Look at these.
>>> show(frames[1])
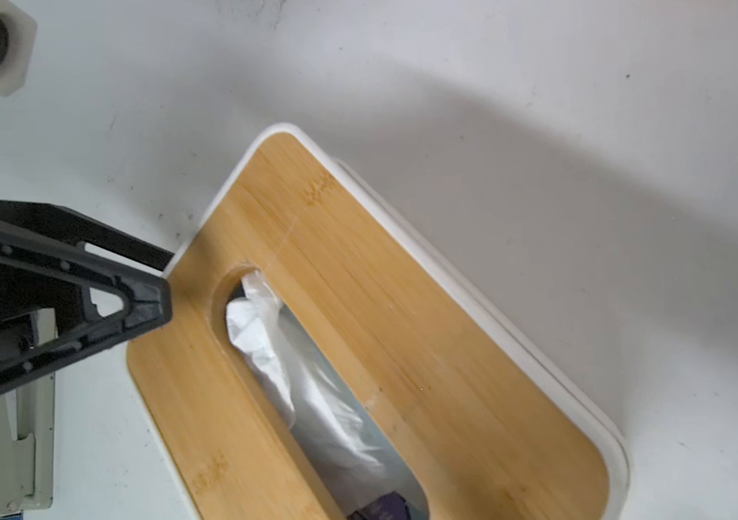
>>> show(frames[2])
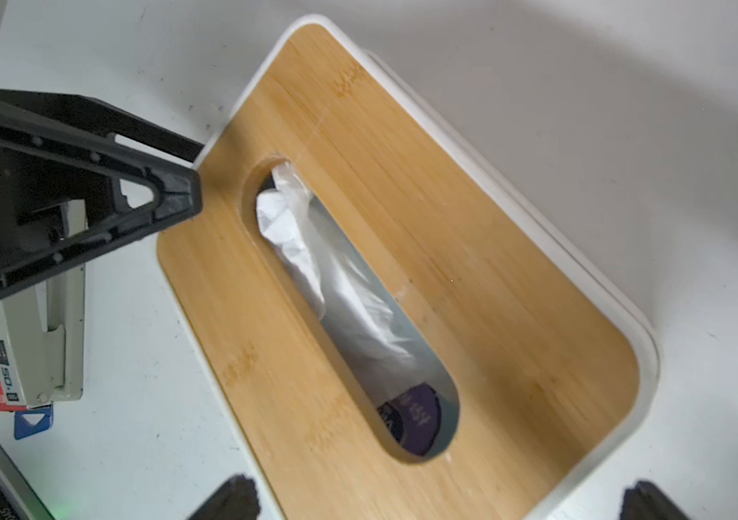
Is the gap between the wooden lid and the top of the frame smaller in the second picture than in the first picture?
yes
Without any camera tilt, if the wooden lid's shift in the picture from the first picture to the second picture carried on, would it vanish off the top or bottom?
top
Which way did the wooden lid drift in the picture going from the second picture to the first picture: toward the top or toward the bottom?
toward the bottom
